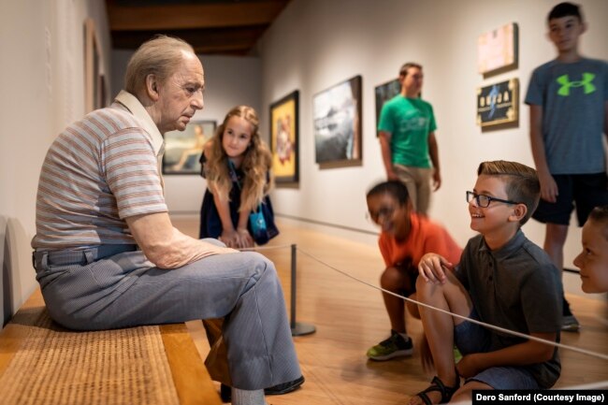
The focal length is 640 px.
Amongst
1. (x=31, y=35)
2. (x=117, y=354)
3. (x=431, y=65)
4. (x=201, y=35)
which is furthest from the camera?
(x=201, y=35)

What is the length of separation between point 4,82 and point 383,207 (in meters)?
1.38

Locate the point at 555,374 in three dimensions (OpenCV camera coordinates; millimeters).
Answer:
(680, 466, 1737)

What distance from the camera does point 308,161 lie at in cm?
1014

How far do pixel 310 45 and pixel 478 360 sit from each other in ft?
28.1

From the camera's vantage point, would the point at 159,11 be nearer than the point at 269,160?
No

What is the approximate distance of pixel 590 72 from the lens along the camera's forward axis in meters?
2.40

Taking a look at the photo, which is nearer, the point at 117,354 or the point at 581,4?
the point at 117,354

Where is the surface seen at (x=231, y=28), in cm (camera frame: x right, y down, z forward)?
(-141, -340, 1253)

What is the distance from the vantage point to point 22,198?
239 cm

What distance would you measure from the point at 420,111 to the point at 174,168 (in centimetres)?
633

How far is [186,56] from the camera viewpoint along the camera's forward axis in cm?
183

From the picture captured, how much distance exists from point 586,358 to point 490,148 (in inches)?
105

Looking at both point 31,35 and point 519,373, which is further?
point 31,35

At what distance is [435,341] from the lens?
1884mm

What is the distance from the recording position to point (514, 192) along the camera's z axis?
1.61 m

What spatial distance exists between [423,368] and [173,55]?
1.39 meters

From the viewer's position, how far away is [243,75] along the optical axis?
11.9m

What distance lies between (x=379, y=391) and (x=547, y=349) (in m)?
0.74

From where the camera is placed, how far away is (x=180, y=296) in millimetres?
1709

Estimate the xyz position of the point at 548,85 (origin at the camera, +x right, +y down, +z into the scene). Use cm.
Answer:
(95, -45, 249)

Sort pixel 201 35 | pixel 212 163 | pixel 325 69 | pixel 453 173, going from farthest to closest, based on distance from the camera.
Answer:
pixel 201 35, pixel 325 69, pixel 453 173, pixel 212 163

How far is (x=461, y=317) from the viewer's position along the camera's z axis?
5.62 ft
